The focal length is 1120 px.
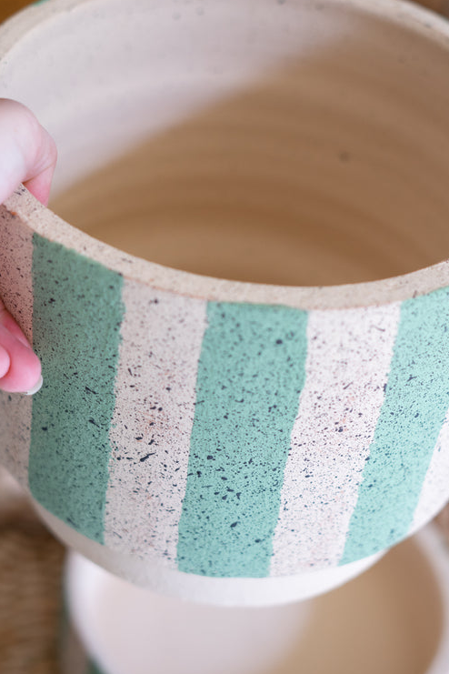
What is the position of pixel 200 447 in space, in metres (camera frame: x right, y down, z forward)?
(-0.01, 0.04, 0.43)

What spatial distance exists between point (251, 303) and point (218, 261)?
0.30 m

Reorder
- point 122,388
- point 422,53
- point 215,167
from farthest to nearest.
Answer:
point 215,167 → point 422,53 → point 122,388

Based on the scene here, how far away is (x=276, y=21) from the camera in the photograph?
571mm

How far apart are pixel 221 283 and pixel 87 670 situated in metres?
0.34

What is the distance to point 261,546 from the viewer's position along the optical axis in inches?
18.5

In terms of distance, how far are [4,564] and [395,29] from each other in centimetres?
46

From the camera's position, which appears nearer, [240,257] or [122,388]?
[122,388]

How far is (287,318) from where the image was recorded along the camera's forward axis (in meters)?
0.39

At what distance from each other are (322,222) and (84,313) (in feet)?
0.92

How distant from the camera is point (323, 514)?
46 cm

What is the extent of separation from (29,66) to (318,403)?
21cm

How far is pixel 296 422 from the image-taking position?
1.38 ft

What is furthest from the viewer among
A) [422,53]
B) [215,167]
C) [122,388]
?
[215,167]

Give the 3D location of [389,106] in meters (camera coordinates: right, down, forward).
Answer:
(0.09, -0.12, 0.59)

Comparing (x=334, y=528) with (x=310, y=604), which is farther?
(x=310, y=604)

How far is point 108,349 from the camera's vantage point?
414 millimetres

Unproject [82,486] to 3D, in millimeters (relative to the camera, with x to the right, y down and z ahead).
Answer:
(-59, 62, 468)

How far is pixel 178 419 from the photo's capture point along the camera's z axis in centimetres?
42

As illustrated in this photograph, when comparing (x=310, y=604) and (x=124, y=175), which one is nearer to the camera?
(x=124, y=175)

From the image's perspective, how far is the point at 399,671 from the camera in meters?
0.71

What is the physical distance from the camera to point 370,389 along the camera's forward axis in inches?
16.5

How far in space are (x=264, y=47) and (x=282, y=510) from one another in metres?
0.26
